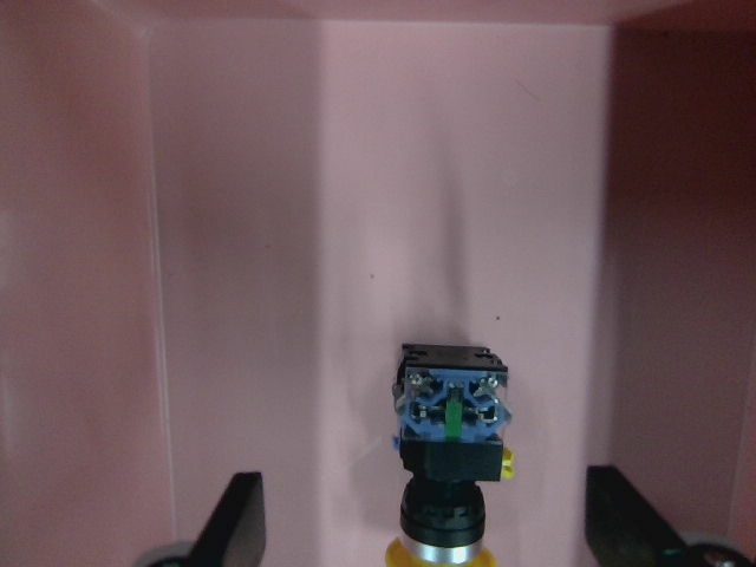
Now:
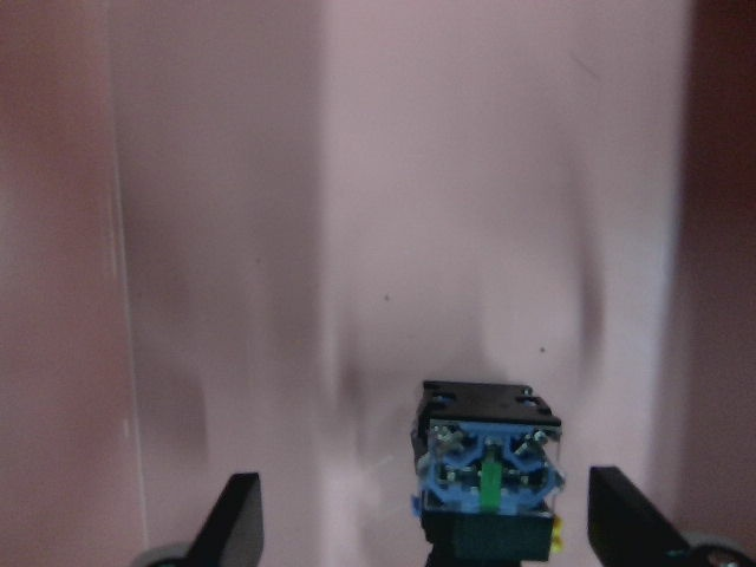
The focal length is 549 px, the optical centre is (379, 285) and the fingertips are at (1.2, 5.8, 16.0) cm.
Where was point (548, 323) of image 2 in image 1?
[502, 296]
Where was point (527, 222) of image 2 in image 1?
[484, 215]
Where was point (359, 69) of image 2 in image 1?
[351, 92]
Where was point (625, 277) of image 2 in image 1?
[563, 259]
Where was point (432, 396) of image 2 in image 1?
[408, 353]
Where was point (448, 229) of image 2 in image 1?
[421, 220]
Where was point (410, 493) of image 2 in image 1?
[392, 439]
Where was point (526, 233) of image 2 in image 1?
[483, 224]
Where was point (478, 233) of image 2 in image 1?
[445, 223]
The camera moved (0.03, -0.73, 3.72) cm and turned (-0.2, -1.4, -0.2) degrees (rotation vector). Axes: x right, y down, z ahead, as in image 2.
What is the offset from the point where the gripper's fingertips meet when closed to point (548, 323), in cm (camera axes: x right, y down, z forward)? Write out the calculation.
Match in image 1: (502, 296)
Lens distortion: small
With the camera's turn undone = (502, 296) rotated by (0.2, 1.4, 0.2) degrees = (516, 295)
Shift in x = 516 - 548 = -32 px
Pixels from centre = 516 - 379 = 137 px
Depth = (focal length · move right - pixels from centre · move ahead) / shift = (549 · 0.03 - 137 · 3.72) / (-32) = (16.47 - 509.64) / (-32) = -493.17 / (-32) = 15.4 cm
Right of the camera = (x - centre x) · depth / focal length = (548 - 379) · 15.4 / 549 = 4.7 cm
Down from the camera = (y - centre y) · depth / focal length = (323 - 285) · 15.4 / 549 = 1.1 cm
Offset = (right, down, depth) - fingertips = (4.7, 1.1, 15.4) - (1.2, 5.8, 16.0) = (3.5, -4.7, -0.6) cm
Between the fingers? no
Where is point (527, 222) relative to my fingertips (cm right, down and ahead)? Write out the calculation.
Match in image 1: (484, 215)
Lens distortion: small
With the camera's turn undone = (484, 215) rotated by (0.2, 1.4, 0.2) degrees = (498, 213)
Shift in x = 498 - 527 = -29 px
Pixels from centre = 498 - 379 = 119 px
Depth = (focal length · move right - pixels from centre · move ahead) / shift = (549 · 0.03 - 119 · 3.72) / (-29) = (16.47 - 442.68) / (-29) = -426.21 / (-29) = 14.7 cm
Right of the camera = (x - centre x) · depth / focal length = (527 - 379) · 14.7 / 549 = 4.0 cm
Down from the camera = (y - centre y) · depth / focal length = (222 - 285) · 14.7 / 549 = -1.7 cm
Offset = (right, down, depth) - fingertips = (4.0, -1.7, 14.7) - (1.2, 5.8, 16.0) = (2.8, -7.5, -1.3) cm
Between the fingers? no
